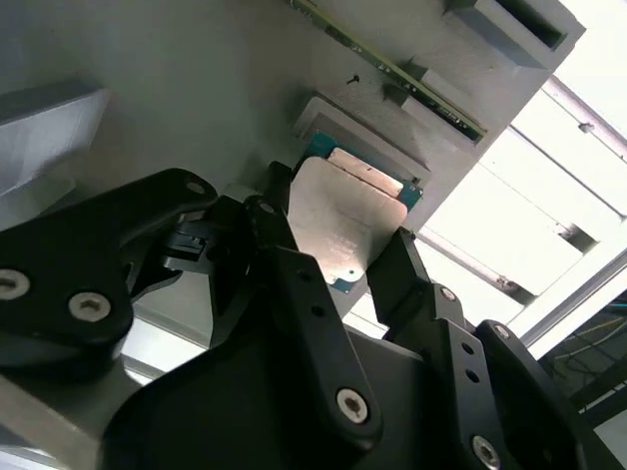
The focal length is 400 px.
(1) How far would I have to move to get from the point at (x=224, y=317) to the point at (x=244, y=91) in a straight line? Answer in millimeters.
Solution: ~91 millimeters
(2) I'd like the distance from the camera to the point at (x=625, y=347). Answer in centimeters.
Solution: Around 133.4 centimeters.
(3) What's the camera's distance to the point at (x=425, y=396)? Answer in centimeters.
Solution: The point at (x=425, y=396) sits about 8.3 centimeters away.
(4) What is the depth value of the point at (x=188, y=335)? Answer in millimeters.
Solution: The camera is 218 millimeters from the point at (x=188, y=335).
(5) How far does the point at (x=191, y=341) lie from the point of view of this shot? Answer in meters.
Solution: About 0.220 meters.
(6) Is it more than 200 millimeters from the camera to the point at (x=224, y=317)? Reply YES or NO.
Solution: NO
